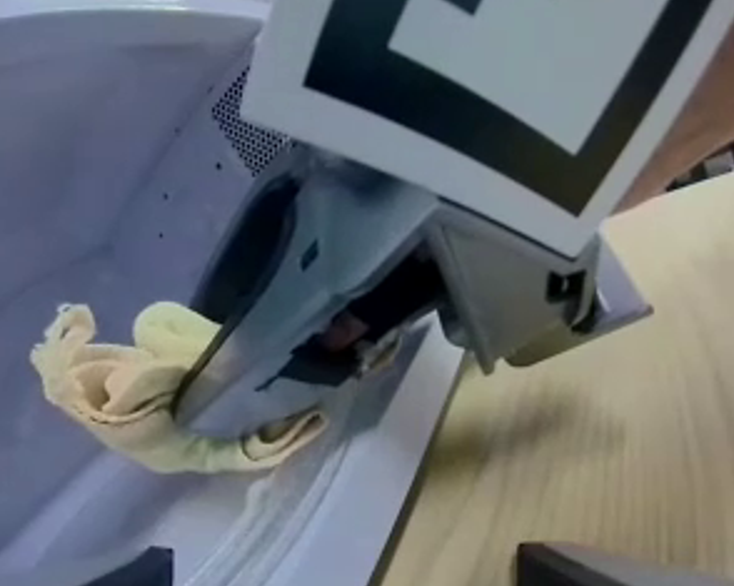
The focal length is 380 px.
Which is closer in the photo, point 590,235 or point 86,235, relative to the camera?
point 590,235

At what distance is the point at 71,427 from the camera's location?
262mm

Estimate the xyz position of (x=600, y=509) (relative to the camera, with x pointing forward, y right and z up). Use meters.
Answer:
(0.100, 0.079, -0.068)

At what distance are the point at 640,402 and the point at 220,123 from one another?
0.255 metres

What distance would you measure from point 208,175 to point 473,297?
20.5 centimetres

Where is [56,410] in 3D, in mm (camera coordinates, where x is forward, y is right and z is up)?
(256, -268, -89)

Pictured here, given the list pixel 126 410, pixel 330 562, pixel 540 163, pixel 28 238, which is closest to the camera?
pixel 540 163

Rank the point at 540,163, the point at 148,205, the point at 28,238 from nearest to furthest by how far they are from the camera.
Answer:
the point at 540,163 → the point at 28,238 → the point at 148,205

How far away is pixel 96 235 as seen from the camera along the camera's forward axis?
28.1 cm

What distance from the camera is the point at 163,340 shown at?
135 mm

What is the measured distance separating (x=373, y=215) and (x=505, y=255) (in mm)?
31

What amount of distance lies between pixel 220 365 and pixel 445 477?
0.338 ft

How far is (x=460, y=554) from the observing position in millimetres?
108

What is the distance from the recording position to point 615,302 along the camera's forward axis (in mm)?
138

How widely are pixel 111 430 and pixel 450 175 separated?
138 millimetres

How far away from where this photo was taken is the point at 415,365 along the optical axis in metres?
0.166

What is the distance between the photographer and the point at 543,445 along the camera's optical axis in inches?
5.45

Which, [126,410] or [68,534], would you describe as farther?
[68,534]

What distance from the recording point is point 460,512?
0.413ft

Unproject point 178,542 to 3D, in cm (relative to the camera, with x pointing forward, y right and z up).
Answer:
(12.0, -7.7, -9.8)

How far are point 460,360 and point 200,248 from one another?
19.7cm

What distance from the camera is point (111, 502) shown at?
0.649 feet

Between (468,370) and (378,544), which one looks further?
(468,370)
